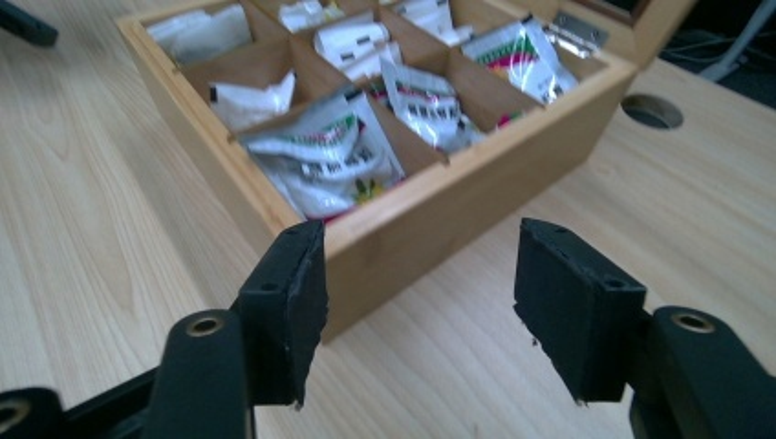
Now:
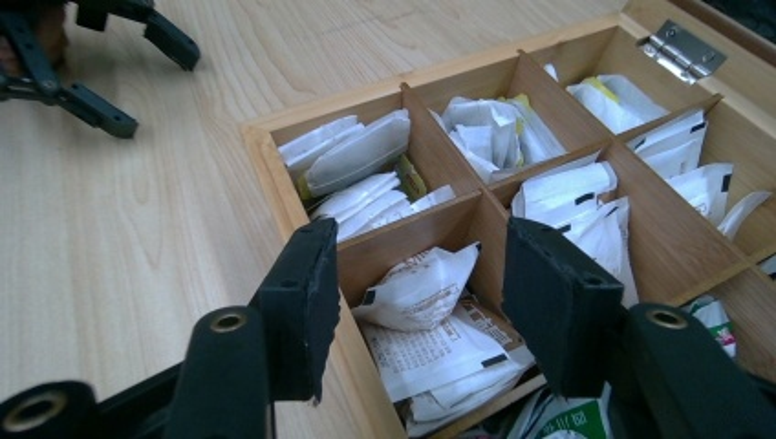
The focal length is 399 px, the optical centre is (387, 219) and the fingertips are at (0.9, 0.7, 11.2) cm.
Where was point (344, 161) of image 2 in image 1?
[201, 44]
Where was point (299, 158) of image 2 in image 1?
[163, 35]
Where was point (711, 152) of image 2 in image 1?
[460, 21]
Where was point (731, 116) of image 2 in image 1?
out of view
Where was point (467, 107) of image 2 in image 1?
[290, 10]
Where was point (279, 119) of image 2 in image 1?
[144, 14]
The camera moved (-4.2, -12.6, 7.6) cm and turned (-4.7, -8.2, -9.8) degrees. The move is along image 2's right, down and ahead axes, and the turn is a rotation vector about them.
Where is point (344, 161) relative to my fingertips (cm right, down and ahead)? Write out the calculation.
Same point in image 1: (201, 44)
Lens distortion: small
Corrected for the turn = (201, 44) rotated by (4.7, 8.2, 9.8) degrees = (294, -11)
Disparity in y = -11 - 161 = -172 px
Pixels from centre = -11 - 219 = -230 px
Depth = (focal length * move down - pixels from centre * move ahead) / disparity = (399 * (-12.6) - (-230) * 7.6) / (-172) = (-5027.4 - (-1748)) / (-172) = -3279.4 / (-172) = 19.1 cm
Right of the camera = (x - centre x) * depth / focal length = (344 - 387) * 19.1 / 399 = -2.1 cm
Down from the camera = (y - centre y) * depth / focal length = (161 - 219) * 19.1 / 399 = -2.8 cm
From the fingertips = (right, down, depth) - fingertips = (-2.1, -2.8, 19.1) - (0.9, 0.7, 11.2) = (-3.0, -3.5, 7.9) cm
If I closed now, would that point be between the fingertips? no
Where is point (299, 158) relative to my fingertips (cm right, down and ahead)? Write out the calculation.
Same point in image 1: (163, 35)
Lens distortion: small
Corrected for the turn = (163, 35) rotated by (4.7, 8.2, 9.8) degrees = (260, -24)
Disparity in y = -24 - 158 = -182 px
Pixels from centre = -24 - 219 = -243 px
Depth = (focal length * move down - pixels from centre * move ahead) / disparity = (399 * (-12.6) - (-243) * 7.6) / (-182) = (-5027.4 - (-1846.8)) / (-182) = -3180.6 / (-182) = 17.5 cm
Right of the camera = (x - centre x) * depth / focal length = (299 - 387) * 17.5 / 399 = -3.9 cm
Down from the camera = (y - centre y) * depth / focal length = (158 - 219) * 17.5 / 399 = -2.7 cm
From the fingertips = (right, down, depth) - fingertips = (-3.9, -2.7, 17.5) - (0.9, 0.7, 11.2) = (-4.8, -3.4, 6.3) cm
If I closed now, would that point be between the fingertips? no
